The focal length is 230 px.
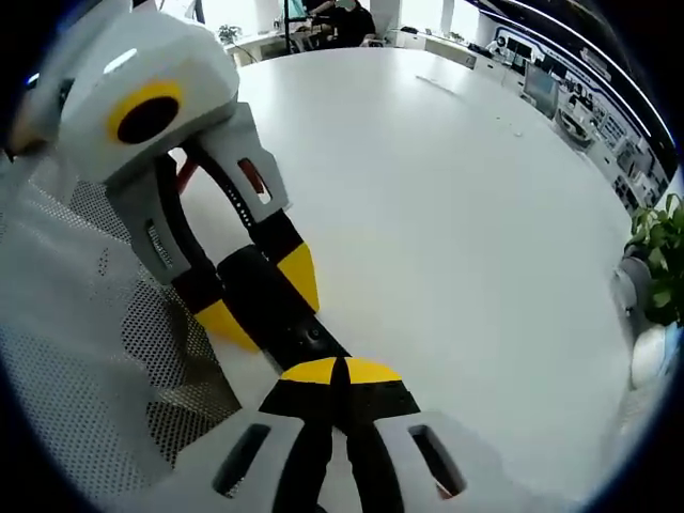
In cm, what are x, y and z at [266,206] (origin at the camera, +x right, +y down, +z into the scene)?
(-3.8, -2.6, 11.1)

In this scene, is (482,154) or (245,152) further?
(482,154)

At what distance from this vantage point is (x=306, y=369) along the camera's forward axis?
0.294 feet

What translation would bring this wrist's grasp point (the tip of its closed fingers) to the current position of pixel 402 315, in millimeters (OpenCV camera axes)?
(33, -14, 24)

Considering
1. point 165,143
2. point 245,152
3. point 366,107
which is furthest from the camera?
point 366,107

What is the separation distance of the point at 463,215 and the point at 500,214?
5.5cm

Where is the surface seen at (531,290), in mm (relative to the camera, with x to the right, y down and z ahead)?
(183, 32, 156)

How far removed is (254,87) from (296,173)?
366mm

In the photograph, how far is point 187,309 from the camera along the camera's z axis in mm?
149

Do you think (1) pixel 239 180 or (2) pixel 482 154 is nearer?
(1) pixel 239 180

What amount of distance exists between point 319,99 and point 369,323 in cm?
35.5

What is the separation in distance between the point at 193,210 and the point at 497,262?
303mm

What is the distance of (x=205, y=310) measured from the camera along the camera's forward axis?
107 millimetres

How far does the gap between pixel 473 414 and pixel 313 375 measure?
5.11 inches

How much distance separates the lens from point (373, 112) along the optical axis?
287mm

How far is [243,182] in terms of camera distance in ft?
0.331

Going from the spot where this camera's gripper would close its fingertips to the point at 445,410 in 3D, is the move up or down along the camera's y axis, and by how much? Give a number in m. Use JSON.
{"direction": "down", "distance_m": 0.051}

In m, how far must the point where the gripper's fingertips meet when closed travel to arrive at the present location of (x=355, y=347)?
0.015

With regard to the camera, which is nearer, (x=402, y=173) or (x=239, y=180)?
(x=239, y=180)

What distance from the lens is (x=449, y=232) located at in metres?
0.184

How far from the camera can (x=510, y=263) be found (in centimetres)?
16.9

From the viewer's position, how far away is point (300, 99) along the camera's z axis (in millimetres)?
315

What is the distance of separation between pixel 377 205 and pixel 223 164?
0.453 feet

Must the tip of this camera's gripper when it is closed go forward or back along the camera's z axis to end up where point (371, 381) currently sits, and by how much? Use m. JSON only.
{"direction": "back", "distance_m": 0.048}

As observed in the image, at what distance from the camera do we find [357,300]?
0.514 feet

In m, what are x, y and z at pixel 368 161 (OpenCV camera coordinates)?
(0.030, -0.103, 0.227)

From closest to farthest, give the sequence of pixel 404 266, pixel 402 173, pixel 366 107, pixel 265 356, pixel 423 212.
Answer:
pixel 265 356
pixel 404 266
pixel 423 212
pixel 402 173
pixel 366 107
